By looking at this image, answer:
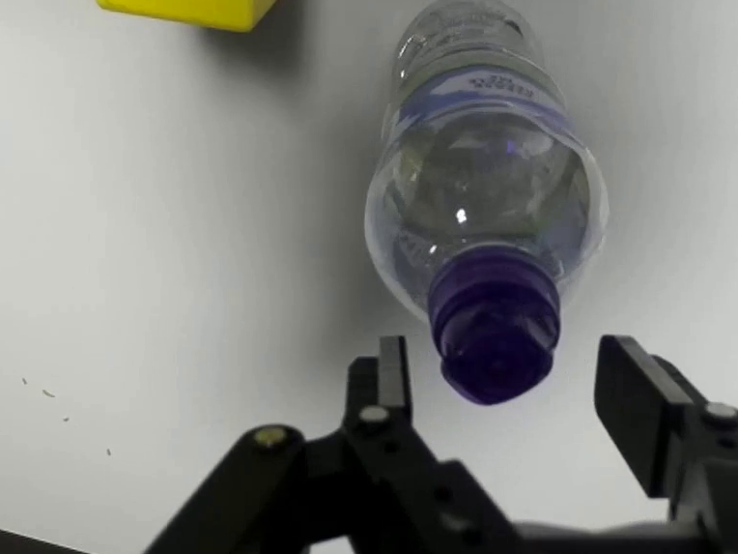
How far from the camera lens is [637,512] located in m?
0.56

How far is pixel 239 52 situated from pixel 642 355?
292 millimetres

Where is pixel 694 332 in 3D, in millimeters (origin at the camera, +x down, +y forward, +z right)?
(36, 456, 212)

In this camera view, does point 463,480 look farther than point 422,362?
No

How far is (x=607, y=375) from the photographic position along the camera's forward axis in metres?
0.17

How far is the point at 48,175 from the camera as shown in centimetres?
42.9

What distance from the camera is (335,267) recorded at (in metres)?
0.45

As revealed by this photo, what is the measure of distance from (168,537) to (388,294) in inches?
14.44

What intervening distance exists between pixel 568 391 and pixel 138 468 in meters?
0.34

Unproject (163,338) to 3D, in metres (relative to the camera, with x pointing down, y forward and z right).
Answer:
(0.043, 0.494, -0.142)

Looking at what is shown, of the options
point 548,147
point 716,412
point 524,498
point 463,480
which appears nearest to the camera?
point 463,480

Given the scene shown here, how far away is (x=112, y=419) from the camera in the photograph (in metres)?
0.54

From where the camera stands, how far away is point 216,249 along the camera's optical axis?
45.0 centimetres

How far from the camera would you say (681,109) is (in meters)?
0.38

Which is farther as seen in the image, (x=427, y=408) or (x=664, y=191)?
(x=427, y=408)

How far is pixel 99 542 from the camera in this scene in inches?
25.04

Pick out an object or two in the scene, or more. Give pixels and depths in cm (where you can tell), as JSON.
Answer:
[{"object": "white table", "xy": [171, 240], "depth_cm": 44.8}, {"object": "bottle", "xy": [485, 191]}]
